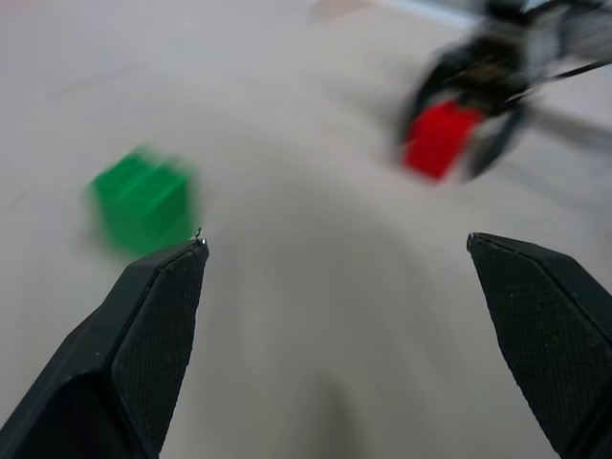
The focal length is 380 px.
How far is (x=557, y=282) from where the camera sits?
0.227 ft

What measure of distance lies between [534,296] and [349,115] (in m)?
0.270

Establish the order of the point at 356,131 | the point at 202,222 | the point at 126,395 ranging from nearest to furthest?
the point at 126,395, the point at 202,222, the point at 356,131

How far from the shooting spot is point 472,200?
255mm

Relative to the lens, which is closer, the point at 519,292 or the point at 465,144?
the point at 519,292

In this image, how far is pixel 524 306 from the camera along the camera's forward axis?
77mm

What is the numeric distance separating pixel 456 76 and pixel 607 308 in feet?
0.875

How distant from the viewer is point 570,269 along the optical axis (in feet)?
0.236

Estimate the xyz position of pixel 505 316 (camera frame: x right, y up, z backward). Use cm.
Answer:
(4.5, -1.9, -8.4)

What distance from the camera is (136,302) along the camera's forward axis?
6.5 cm

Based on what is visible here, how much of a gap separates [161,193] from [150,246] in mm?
25

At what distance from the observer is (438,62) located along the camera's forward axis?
0.293m

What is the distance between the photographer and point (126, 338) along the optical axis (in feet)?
0.197

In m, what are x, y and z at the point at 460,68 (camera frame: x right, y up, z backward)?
(0.118, 0.124, -0.285)

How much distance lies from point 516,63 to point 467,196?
105 millimetres

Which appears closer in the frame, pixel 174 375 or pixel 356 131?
pixel 174 375

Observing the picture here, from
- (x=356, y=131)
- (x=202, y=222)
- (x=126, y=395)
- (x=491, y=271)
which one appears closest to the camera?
(x=126, y=395)

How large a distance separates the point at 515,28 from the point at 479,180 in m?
0.110

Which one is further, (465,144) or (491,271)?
(465,144)

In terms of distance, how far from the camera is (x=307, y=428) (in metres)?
0.135

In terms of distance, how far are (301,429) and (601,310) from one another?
0.346ft

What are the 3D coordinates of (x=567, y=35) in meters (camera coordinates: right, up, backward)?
(0.193, 0.145, -0.275)

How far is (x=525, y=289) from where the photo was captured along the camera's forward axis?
7.7cm
